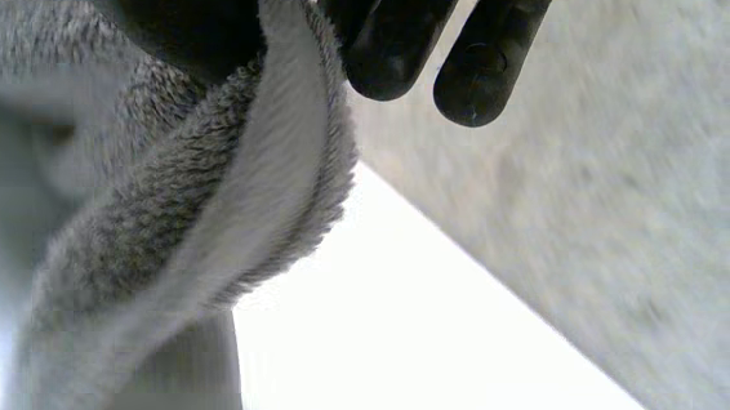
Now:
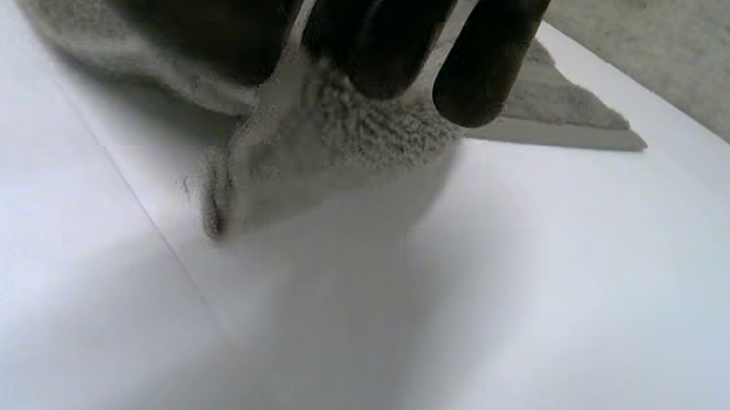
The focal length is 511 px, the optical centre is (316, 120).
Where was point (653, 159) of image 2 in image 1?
out of view
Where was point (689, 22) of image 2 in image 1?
[710, 356]
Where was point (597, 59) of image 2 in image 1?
[606, 382]
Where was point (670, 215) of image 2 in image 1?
out of view
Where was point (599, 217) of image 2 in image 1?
out of view
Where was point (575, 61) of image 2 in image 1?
[578, 384]
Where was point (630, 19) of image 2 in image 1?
[639, 338]
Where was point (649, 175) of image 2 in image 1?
out of view
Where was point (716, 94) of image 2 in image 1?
out of view
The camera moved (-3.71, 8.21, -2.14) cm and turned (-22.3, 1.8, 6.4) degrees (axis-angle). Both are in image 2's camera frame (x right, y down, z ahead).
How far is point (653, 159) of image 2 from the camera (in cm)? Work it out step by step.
In image 1: out of view, so can't triangulate
Estimated depth ≈ 42.4 cm
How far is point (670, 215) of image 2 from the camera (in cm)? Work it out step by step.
In image 1: out of view, so can't triangulate
Estimated depth ≈ 37.9 cm
